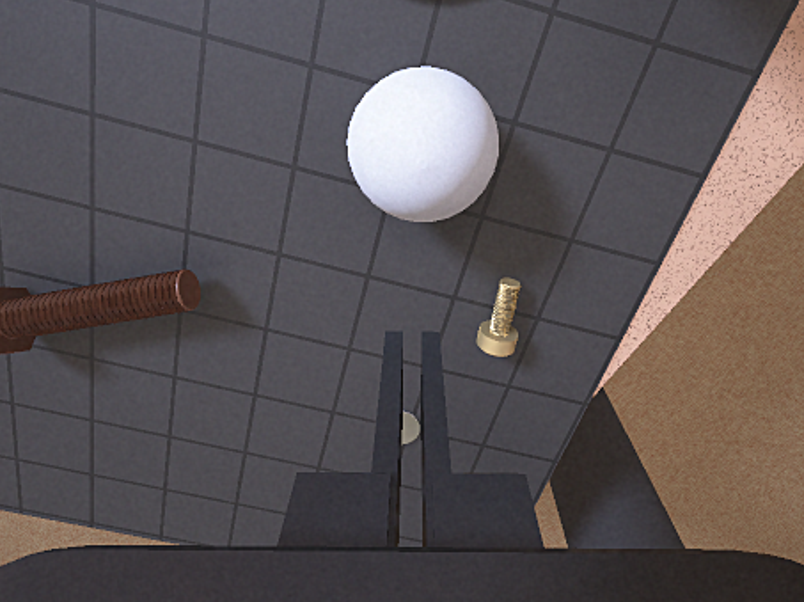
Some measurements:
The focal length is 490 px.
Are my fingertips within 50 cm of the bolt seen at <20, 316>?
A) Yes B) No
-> A) Yes
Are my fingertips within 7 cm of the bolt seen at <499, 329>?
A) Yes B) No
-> B) No
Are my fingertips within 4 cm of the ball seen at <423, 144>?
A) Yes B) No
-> B) No
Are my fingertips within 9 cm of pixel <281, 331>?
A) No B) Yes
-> A) No
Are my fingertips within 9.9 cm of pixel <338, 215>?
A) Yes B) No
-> B) No
